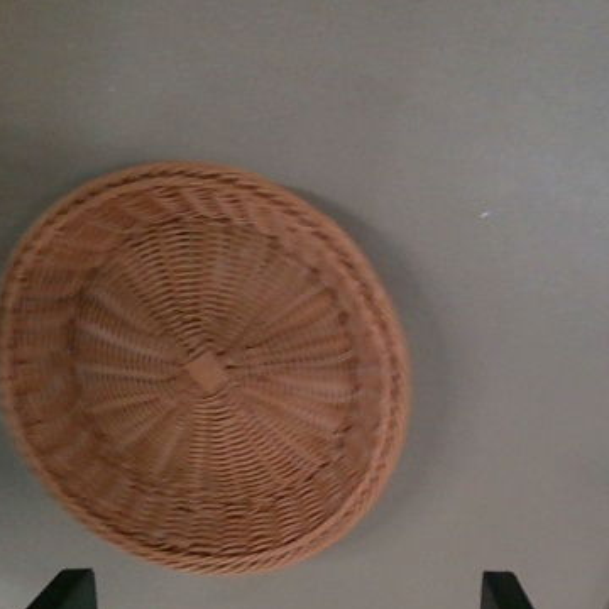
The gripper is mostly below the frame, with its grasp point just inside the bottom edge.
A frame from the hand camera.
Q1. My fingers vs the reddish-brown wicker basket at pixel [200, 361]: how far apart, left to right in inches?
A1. left by 3.5 in

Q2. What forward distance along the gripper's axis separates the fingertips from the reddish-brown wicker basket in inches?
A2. 12.6 in

